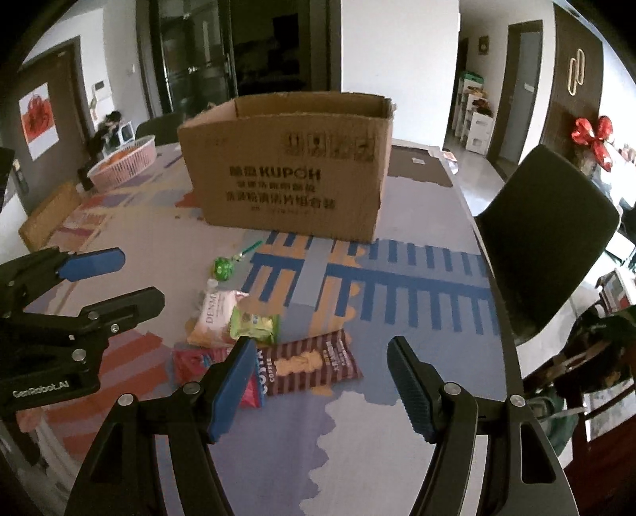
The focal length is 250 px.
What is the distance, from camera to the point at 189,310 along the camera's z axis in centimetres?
22.9

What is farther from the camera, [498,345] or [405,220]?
[405,220]

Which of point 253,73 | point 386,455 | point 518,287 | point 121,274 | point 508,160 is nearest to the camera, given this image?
point 386,455

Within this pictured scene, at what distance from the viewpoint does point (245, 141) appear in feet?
0.687

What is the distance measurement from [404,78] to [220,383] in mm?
1430

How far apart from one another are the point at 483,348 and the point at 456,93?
418.5 centimetres

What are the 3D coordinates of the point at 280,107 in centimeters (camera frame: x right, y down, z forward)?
(-6.1, -24.4, 29.7)

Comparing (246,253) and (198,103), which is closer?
(246,253)

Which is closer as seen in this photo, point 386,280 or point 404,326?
point 404,326

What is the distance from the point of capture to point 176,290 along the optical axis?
24.6cm

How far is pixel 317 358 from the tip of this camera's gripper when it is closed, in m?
0.066

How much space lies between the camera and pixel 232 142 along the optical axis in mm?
211

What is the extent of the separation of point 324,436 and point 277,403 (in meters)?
0.046

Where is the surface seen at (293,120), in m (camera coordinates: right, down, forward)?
(-0.025, -0.135, 0.185)

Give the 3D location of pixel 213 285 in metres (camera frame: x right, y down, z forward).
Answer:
(-0.115, 0.013, 0.242)

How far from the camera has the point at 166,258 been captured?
0.924ft

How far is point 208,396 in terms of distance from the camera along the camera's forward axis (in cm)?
6.9

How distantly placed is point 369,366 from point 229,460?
0.139m

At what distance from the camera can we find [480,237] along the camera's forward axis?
0.968 ft

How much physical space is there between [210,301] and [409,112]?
1.375 metres

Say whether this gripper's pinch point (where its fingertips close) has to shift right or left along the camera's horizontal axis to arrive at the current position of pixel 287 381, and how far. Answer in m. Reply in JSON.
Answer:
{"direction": "left", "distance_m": 0.027}

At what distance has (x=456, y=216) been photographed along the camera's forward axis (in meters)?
0.328

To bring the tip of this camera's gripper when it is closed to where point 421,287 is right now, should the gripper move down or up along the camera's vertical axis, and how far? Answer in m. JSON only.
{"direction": "up", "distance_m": 0.022}

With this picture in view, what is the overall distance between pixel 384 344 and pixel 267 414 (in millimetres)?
115

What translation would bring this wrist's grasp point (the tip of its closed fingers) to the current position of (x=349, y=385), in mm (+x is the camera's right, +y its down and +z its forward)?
(21, 53, 52)

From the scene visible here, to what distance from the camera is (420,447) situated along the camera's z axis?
0.465ft

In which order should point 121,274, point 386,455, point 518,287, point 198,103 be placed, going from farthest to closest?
1. point 198,103
2. point 518,287
3. point 121,274
4. point 386,455
